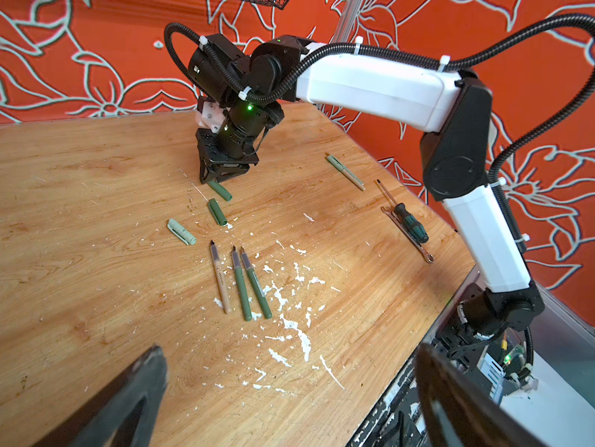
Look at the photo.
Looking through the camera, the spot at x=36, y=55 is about 0.427 metres away.
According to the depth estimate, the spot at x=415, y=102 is 0.286 metres from the camera.
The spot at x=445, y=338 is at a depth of 0.469 metres.
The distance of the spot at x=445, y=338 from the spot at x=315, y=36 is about 0.841 metres.
